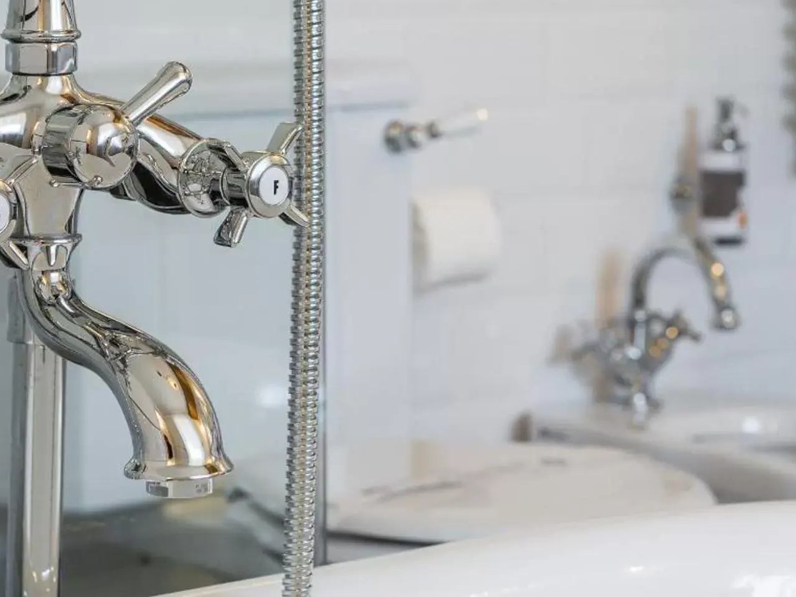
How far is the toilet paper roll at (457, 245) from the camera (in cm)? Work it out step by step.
Edge pixels: (457, 186), (457, 283)
Actual size ≈ 7.8 cm
Apparent size = 283 - 186 = 97 px
Focal length ≈ 3330 px
Distance from the camera = focal length × actual size / apparent size = 3330 × 7.8 / 97 = 267.8 cm
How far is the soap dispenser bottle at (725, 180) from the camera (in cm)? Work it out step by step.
Edge pixels: (721, 97), (722, 246)
Actual size ≈ 13.5 cm
Apparent size = √((722 - 721)² + (246 - 97)²) = 149 px
Distance from the camera = focal length × actual size / apparent size = 3330 × 13.5 / 149 = 301.7 cm
